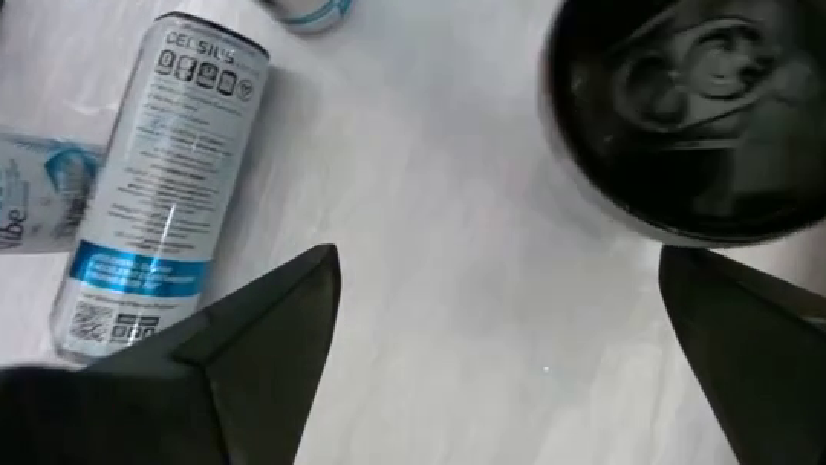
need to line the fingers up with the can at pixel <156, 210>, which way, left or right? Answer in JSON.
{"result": "left"}
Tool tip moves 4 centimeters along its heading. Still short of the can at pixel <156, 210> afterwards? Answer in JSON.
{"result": true}
